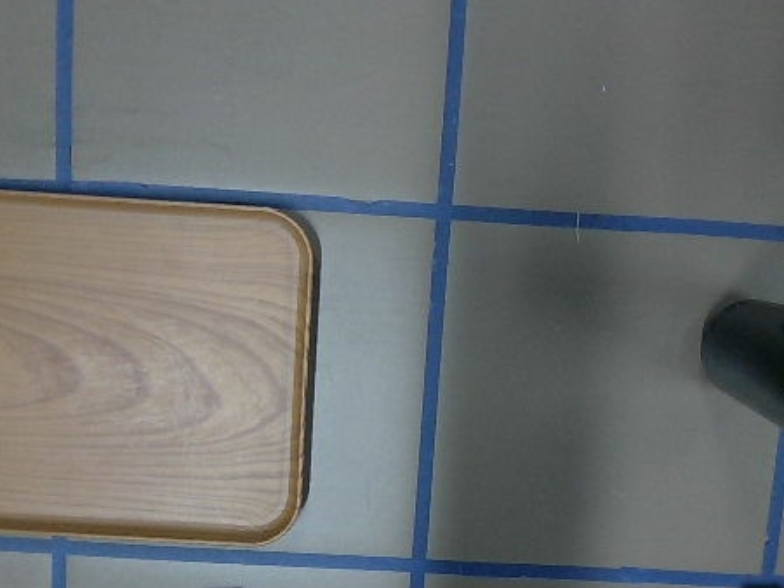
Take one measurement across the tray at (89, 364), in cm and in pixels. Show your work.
Physical span: about 22.3 cm
Opposite edges: (73, 533), (91, 197)
Apparent span = sqrt((91 - 73)^2 + (533 - 197)^2) = 336 px
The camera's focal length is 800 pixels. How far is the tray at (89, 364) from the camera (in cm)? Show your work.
Distance from the camera = focal length * physical span / apparent span = 800 * 22.3 / 336 = 53.1 cm
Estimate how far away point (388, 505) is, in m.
0.542
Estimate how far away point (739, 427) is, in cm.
54.2
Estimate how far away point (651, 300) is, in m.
0.529
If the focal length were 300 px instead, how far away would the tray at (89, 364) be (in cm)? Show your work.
Distance from the camera = focal length * physical span / apparent span = 300 * 22.3 / 336 = 19.9 cm
